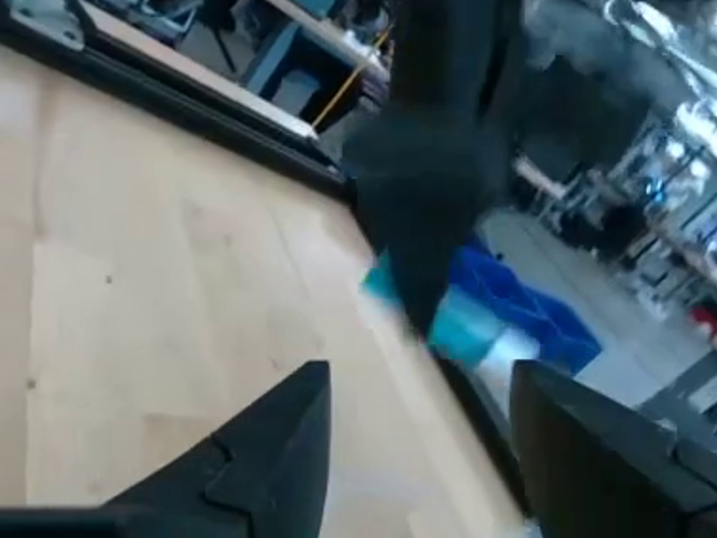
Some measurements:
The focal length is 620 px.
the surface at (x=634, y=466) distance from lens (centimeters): 6.7
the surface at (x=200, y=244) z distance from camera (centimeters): 39.8
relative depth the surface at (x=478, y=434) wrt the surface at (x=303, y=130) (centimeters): -26.6
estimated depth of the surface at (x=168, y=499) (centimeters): 5.9
